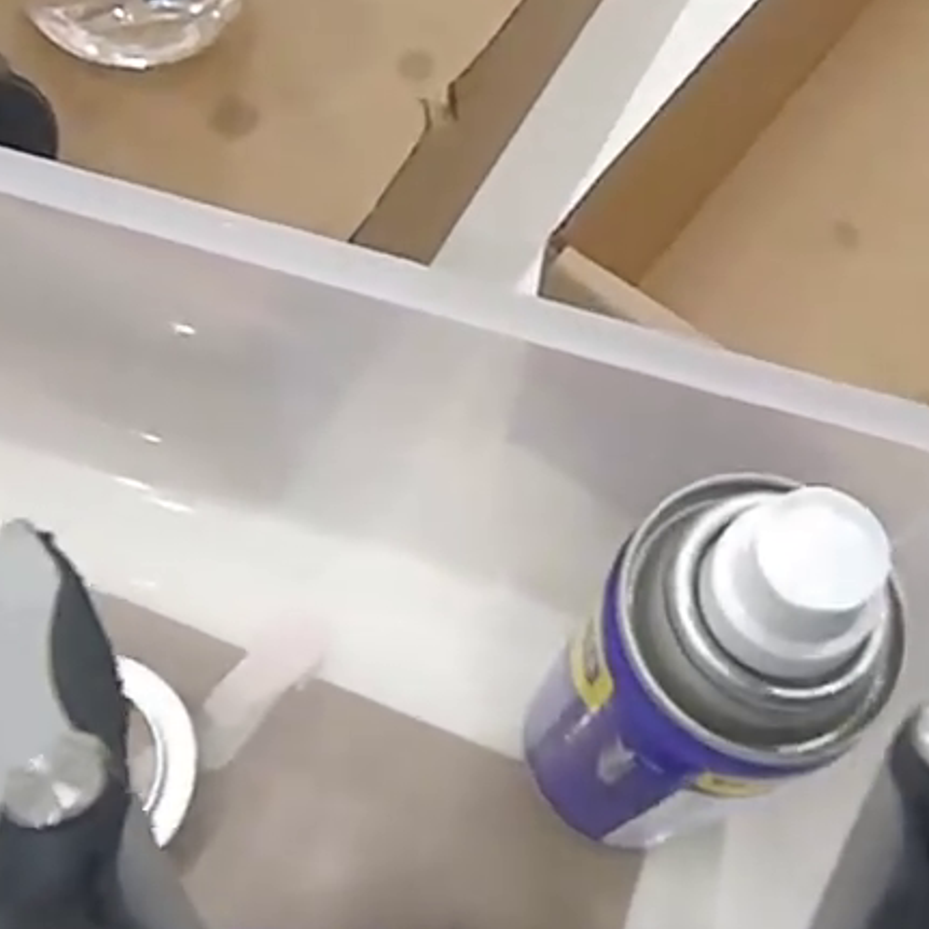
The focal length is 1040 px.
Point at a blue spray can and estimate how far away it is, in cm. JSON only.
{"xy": [725, 682], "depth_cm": 13.7}
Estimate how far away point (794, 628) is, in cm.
12.9
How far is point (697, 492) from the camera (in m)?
0.151
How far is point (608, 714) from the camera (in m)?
0.156
